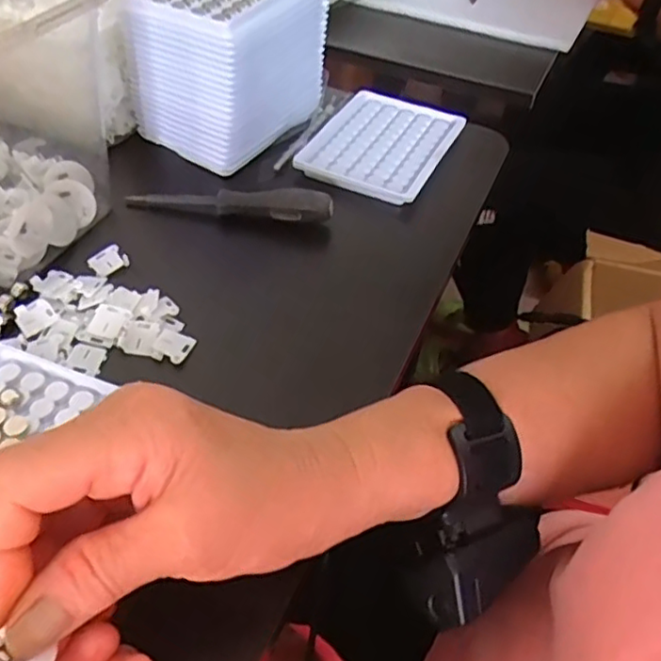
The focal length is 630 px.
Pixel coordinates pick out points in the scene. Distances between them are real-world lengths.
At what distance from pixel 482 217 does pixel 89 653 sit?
30.49 inches

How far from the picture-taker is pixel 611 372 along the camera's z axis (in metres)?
0.31

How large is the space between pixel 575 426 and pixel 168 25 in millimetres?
345

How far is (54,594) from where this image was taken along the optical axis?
19.8cm

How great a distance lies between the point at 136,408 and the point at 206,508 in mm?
39

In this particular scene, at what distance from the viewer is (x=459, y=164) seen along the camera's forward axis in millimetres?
491

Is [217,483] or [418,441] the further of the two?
[418,441]

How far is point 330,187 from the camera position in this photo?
47.1cm

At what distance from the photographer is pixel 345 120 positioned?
0.51 m

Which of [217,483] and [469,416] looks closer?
[217,483]

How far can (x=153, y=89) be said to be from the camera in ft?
1.49

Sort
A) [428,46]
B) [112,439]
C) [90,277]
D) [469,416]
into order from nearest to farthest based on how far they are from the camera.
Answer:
1. [112,439]
2. [469,416]
3. [90,277]
4. [428,46]

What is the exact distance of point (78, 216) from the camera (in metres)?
0.42

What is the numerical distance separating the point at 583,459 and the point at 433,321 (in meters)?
1.06

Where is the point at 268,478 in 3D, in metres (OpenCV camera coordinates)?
(-0.021, 0.050, 0.213)

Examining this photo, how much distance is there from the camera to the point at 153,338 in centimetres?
35.7

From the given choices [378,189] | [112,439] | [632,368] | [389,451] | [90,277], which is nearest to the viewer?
[112,439]

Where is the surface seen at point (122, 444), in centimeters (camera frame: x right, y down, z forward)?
(-6.5, 3.6, 19.7)

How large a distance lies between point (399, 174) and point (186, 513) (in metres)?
0.34

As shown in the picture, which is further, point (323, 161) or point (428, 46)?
point (428, 46)

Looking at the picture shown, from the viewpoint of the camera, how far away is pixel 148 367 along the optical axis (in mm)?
353

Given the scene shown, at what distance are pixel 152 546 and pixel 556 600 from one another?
171 mm

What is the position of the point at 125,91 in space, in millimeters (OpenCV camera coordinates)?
(-154, -179, 471)
